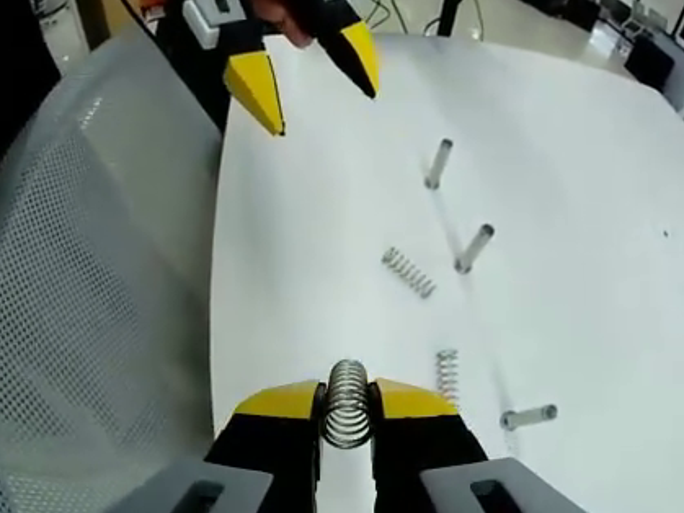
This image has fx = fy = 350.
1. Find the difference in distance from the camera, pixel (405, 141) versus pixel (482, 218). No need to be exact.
~2 in
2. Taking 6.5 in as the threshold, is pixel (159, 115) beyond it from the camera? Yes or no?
yes
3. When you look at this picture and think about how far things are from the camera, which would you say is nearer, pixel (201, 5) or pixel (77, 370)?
pixel (201, 5)
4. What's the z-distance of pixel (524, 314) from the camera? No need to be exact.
~11 in
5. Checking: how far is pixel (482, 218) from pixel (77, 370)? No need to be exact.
~15 in
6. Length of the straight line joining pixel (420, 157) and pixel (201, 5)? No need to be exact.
~11 in
